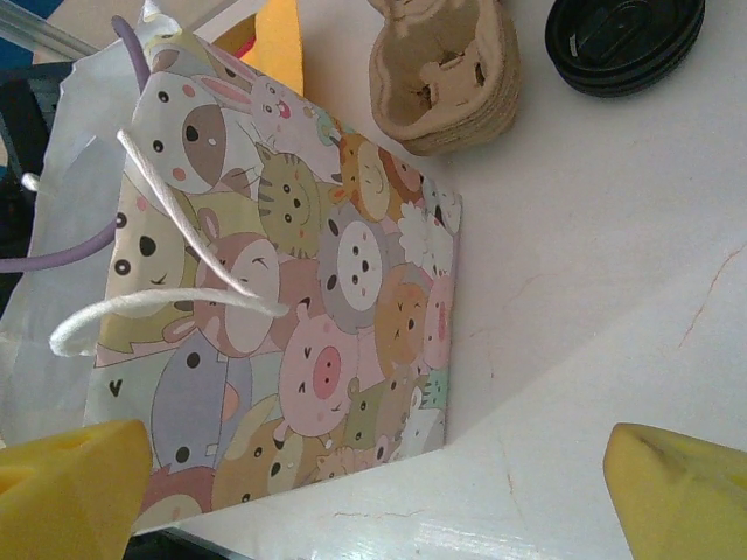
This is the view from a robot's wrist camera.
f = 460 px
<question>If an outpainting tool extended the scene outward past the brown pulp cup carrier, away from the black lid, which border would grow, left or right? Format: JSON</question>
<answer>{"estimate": "left"}</answer>
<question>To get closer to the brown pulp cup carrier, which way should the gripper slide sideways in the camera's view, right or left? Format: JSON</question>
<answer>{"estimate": "right"}</answer>
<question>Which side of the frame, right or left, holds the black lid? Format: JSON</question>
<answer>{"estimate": "right"}</answer>
